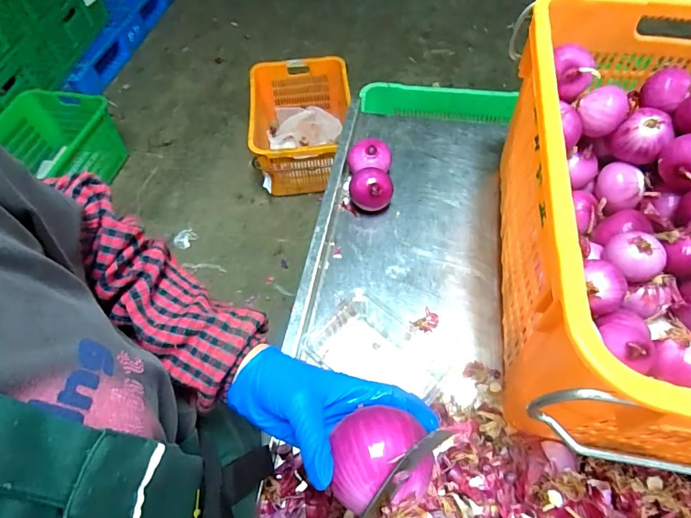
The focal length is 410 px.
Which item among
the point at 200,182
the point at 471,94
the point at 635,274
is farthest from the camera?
the point at 200,182

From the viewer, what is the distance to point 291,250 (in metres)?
1.445

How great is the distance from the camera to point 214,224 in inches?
60.78

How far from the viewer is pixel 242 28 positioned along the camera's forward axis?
174.9 centimetres

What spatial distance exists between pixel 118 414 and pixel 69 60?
1890mm

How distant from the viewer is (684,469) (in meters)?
0.345

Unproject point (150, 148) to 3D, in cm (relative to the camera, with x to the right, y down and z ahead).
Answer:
(-77.5, -44.0, 164.9)

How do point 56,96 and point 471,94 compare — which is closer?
point 471,94

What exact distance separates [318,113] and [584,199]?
1.222 metres

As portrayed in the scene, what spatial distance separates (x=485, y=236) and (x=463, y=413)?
0.997 feet

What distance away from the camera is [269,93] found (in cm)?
156.7

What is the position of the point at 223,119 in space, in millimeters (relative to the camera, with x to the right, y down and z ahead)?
(-493, -566, 1683)

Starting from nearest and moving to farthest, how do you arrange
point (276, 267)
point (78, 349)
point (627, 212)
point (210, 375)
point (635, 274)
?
point (78, 349) → point (210, 375) → point (635, 274) → point (627, 212) → point (276, 267)

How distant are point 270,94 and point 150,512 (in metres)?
1.559

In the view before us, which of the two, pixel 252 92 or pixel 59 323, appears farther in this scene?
pixel 252 92

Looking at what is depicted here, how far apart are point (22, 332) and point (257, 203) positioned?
139.0 centimetres

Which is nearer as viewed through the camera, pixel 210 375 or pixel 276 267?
pixel 210 375

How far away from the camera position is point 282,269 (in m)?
1.415

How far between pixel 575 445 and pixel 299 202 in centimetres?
129.0

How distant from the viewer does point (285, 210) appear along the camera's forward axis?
153.4cm

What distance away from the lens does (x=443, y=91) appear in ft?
3.821

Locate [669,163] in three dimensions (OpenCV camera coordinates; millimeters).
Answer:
(462, -136, 591)

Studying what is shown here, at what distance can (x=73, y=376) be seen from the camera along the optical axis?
0.643 feet
